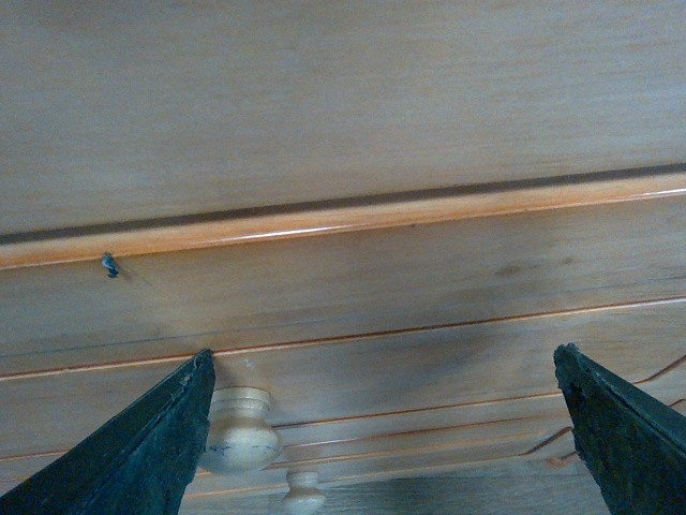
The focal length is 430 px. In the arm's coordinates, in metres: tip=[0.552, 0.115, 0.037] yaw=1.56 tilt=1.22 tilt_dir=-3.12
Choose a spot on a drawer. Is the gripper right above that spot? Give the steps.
Drawer: pixel (429, 366)
Going straight down, the gripper lands at: (377, 358)
Error right in the image: about 0.014 m
Error up in the image: about 0.005 m
Image right, in the arm's axes = (cos(yaw), sin(yaw)) = (cos(1.56), sin(1.56)) = (0.011, 1.000)
Image up, in the arm's axes = (-sin(yaw), cos(yaw)) = (-1.000, 0.011)
Move = error right * image right + error up * image up = 0.014 * (0.011, 1.000) + 0.005 * (-1.000, 0.011) = (-0.005, 0.014) m
New position = tip + move = (0.552, 0.115) + (-0.005, 0.014) = (0.547, 0.129) m
Length of the move = sqrt((-0.005)^2 + 0.014^2) = 0.015 m
Lined up (within 0.02 m)? 0.015 < 0.02, so yes
